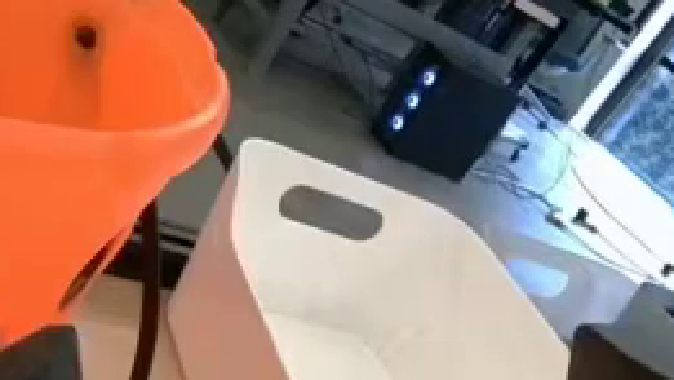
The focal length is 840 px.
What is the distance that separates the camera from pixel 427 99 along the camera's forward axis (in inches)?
150.82

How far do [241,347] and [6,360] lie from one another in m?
0.210

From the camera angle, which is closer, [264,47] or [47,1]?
[47,1]

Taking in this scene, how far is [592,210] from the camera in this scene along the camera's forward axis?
468.6 cm

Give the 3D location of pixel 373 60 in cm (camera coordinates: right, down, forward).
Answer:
(17.7, -67.5, 445.3)

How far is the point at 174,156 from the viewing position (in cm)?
17.8

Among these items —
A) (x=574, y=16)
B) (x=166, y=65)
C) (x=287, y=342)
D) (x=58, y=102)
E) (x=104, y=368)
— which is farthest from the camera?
(x=574, y=16)

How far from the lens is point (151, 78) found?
0.246m

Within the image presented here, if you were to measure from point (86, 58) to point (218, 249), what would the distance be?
0.097m

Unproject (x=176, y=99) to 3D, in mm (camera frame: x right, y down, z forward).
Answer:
(-45, -25, 231)

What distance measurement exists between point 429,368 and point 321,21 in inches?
159.28

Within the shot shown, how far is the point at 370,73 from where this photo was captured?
448.9 cm

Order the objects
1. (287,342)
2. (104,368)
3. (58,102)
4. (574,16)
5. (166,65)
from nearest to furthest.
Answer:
(166,65) → (58,102) → (104,368) → (287,342) → (574,16)

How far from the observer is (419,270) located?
1.367 ft

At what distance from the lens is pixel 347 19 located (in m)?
4.339

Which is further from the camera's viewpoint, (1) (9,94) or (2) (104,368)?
(2) (104,368)

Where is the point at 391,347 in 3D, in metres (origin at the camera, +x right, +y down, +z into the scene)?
(0.026, 0.079, 0.423)

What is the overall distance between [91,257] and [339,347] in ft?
0.805

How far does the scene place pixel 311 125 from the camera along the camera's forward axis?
3.600m

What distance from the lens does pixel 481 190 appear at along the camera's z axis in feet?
13.505

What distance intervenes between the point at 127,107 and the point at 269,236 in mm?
140

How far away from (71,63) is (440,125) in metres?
3.704

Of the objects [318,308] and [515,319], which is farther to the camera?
[318,308]
